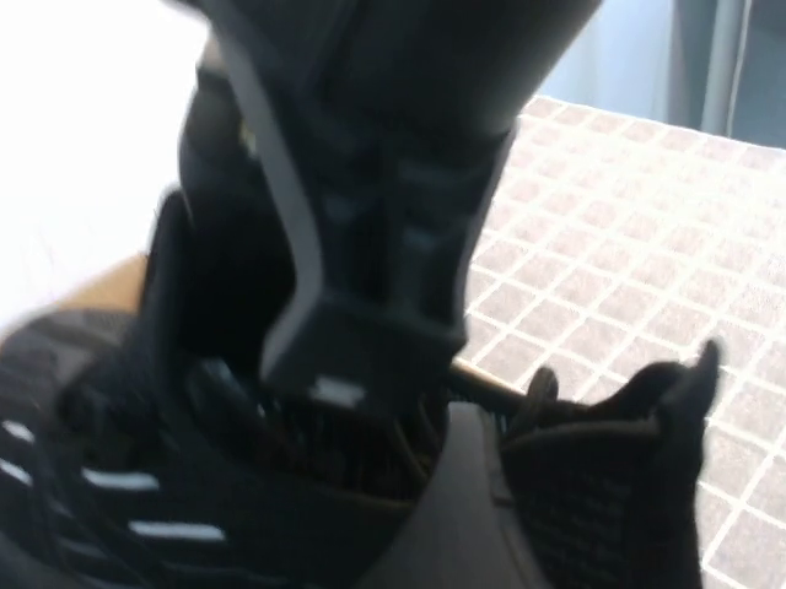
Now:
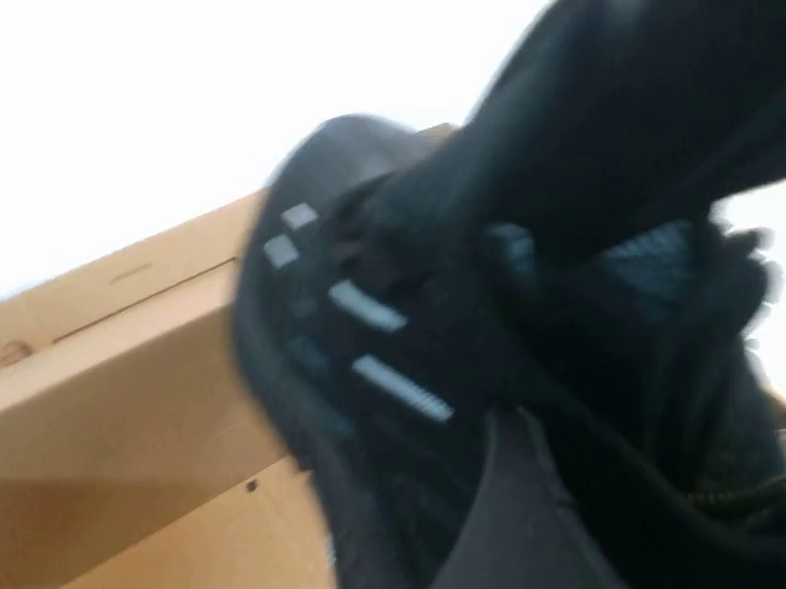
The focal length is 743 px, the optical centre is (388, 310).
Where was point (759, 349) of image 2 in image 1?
[572, 344]
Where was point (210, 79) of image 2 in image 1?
[19, 177]
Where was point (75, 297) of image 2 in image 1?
out of view
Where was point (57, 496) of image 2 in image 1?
out of view
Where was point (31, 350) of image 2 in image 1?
out of view
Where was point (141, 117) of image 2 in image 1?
out of view
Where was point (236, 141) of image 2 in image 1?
[59, 231]
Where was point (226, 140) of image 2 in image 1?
[48, 232]
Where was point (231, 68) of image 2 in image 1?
[39, 163]
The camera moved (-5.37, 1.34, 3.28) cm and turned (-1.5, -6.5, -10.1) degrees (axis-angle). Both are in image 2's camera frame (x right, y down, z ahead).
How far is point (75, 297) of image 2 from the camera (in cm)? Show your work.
In image 1: out of view, so can't triangulate
Depth ≈ 51.8 cm
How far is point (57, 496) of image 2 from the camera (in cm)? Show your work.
In image 1: out of view, so can't triangulate
Depth ≈ 34.9 cm
